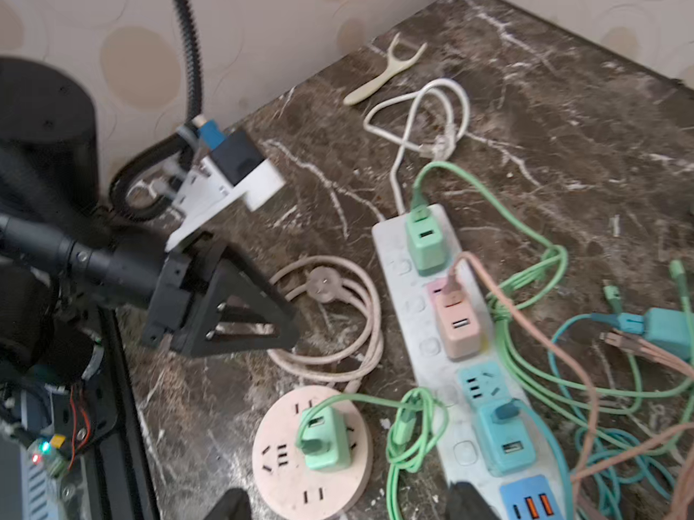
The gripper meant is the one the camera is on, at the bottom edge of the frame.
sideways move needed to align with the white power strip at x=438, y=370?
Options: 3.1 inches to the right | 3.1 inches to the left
3.1 inches to the right
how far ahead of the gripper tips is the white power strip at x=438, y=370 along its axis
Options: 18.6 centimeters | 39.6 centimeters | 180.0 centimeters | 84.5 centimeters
18.6 centimeters
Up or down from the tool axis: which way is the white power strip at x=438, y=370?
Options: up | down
down
